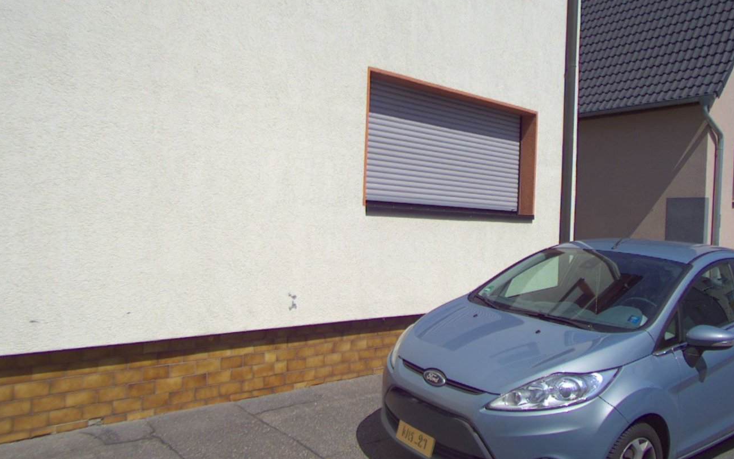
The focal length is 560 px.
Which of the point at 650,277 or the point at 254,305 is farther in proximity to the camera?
the point at 650,277

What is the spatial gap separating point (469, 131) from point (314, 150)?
2.27 metres

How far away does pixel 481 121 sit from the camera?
21.5ft

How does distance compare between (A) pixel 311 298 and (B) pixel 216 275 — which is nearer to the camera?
(B) pixel 216 275

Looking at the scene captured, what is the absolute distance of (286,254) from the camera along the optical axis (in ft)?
15.5

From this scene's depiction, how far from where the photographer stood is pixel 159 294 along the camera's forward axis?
405 centimetres

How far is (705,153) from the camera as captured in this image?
35.8 ft

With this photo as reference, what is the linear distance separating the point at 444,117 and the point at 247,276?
288cm

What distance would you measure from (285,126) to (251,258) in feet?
3.61

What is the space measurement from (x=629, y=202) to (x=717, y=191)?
1586 mm

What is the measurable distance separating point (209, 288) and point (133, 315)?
0.58 metres

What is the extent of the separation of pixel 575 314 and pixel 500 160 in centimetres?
245

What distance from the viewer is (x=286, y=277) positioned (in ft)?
15.5

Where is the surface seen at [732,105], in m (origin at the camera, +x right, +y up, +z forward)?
(7.39, 2.41, 11.53)

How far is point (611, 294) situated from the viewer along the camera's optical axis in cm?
484

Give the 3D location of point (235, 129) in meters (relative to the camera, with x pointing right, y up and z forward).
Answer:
(-1.04, 0.75, 4.40)

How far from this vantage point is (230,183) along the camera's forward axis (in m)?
4.39

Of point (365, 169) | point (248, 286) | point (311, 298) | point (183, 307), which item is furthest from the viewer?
point (365, 169)

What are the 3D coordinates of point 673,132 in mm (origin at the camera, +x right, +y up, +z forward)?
(6110, 1865, 11351)

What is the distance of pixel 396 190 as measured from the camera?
18.8 ft

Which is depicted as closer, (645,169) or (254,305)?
(254,305)

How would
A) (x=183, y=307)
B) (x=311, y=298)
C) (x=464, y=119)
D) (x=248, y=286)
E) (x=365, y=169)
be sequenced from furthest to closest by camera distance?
(x=464, y=119), (x=365, y=169), (x=311, y=298), (x=248, y=286), (x=183, y=307)

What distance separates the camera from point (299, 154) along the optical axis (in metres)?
4.79
